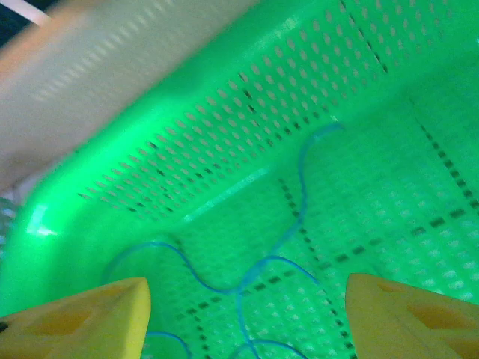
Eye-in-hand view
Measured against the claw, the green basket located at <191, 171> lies left.
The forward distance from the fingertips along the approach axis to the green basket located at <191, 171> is 0.117 m.
